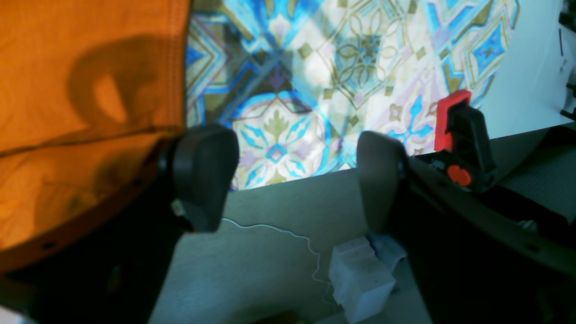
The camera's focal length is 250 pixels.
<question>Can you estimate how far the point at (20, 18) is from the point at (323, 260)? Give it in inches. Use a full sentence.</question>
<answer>The point at (323, 260) and the point at (20, 18) are 71.0 inches apart.</answer>
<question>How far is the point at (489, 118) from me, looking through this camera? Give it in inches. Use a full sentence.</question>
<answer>The range from the camera to the point at (489, 118) is 10.1 inches.</answer>
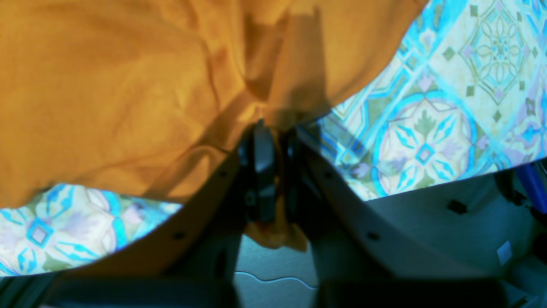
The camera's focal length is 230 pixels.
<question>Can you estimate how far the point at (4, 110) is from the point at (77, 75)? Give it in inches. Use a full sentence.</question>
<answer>The point at (77, 75) and the point at (4, 110) are 1.3 inches apart.</answer>
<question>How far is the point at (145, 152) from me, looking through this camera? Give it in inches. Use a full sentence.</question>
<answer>The range from the camera to the point at (145, 152) is 4.6 inches.</answer>
